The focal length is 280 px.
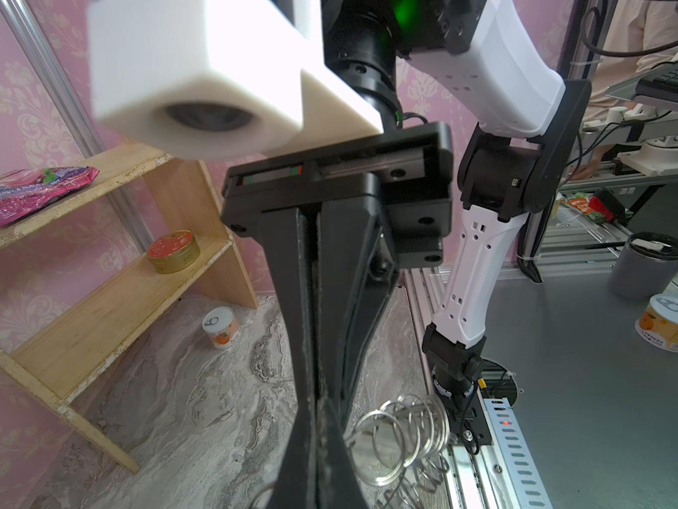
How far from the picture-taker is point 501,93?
248 mm

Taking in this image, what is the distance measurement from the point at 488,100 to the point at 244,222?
0.244m

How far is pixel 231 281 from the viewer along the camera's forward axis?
2.419 ft

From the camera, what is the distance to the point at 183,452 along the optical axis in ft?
1.670

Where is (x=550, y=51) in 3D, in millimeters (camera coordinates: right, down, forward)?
(371, -335, 528)

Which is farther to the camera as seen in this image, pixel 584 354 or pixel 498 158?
pixel 584 354

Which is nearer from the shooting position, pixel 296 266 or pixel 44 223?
pixel 296 266

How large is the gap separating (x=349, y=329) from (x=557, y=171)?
34.1 centimetres

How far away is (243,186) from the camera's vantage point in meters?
0.127

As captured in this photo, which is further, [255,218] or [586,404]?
[586,404]

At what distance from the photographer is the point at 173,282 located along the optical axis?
21.45 inches

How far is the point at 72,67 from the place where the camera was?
21.80 inches

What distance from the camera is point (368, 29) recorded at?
163 millimetres

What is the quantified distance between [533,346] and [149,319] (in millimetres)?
728

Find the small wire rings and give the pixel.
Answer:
(398, 434)

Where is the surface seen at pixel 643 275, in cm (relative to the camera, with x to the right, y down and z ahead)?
(59.5, 3.8, 61.3)

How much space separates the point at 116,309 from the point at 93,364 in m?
0.115

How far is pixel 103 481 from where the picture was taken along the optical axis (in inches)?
19.09
